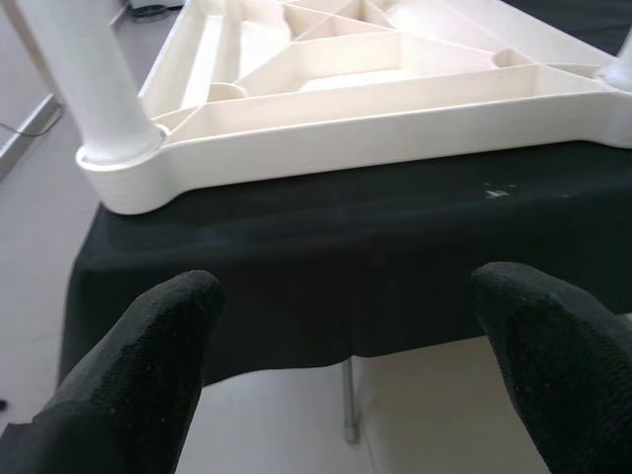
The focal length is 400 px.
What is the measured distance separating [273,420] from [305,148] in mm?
782

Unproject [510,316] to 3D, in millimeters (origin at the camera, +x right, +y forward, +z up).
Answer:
(38, 82, -16)

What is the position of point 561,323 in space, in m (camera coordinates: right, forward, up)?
(0.041, 0.070, -0.015)

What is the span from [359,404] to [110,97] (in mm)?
829

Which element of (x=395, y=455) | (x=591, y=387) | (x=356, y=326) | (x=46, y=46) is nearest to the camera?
(x=591, y=387)

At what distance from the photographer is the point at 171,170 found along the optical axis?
0.224 meters

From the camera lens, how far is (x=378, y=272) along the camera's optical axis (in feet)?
0.715

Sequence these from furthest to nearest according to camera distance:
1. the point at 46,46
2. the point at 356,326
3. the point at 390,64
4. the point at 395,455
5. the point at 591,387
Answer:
the point at 395,455 > the point at 390,64 > the point at 356,326 > the point at 46,46 > the point at 591,387

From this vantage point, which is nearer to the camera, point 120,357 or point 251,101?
point 120,357

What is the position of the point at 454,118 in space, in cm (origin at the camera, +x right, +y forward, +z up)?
(7.6, 23.1, 6.8)

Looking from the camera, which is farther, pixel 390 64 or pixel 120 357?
pixel 390 64

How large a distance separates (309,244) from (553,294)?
0.141m

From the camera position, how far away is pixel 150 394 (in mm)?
65

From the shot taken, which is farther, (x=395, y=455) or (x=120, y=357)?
(x=395, y=455)

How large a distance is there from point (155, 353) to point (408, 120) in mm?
198

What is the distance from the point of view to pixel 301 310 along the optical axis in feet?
0.738

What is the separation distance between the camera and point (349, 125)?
225 mm

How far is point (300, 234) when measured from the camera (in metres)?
0.209

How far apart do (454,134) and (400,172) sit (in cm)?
3.9

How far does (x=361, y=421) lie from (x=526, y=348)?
85.0cm

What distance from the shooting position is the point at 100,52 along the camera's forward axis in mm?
179

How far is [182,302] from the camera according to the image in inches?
3.17

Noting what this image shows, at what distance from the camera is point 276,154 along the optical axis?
9.05 inches
